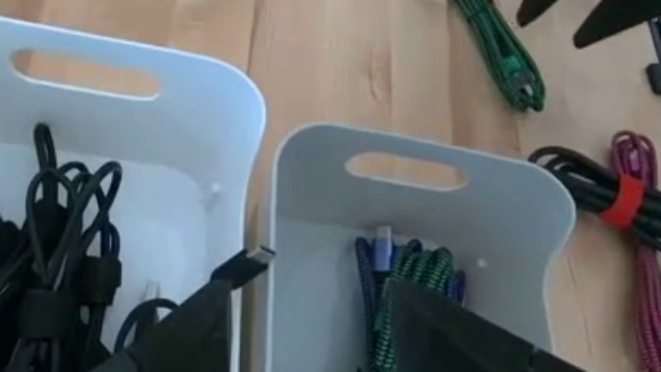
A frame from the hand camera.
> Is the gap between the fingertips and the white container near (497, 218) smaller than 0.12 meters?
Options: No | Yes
No
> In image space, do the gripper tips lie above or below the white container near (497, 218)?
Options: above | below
below
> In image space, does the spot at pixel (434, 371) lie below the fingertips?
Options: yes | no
yes
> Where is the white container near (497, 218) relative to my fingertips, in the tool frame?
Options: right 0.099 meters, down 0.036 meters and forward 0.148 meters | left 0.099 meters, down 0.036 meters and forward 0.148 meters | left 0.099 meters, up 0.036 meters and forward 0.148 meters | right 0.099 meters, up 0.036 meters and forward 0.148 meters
right 0.099 meters, down 0.036 meters and forward 0.148 meters
